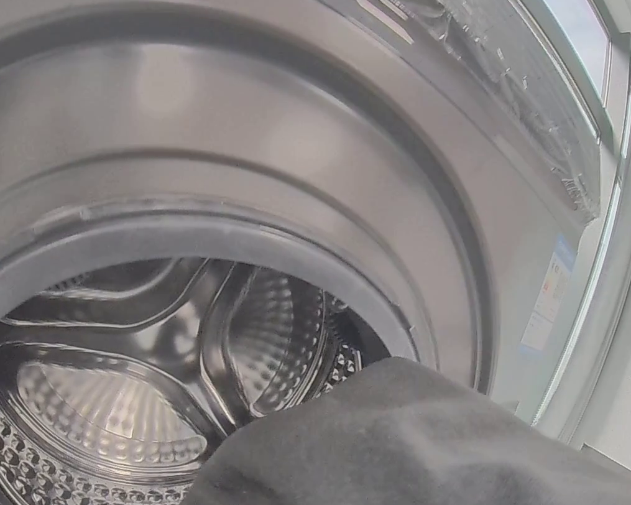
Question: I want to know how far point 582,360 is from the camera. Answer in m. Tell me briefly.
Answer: 1.461m from the camera.

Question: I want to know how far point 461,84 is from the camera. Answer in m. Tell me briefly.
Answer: 0.160m from the camera.

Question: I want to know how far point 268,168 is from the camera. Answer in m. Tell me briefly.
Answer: 0.136m from the camera.

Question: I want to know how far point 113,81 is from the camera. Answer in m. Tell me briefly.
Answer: 0.103m from the camera.

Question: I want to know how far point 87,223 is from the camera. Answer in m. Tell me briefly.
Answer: 0.103m from the camera.

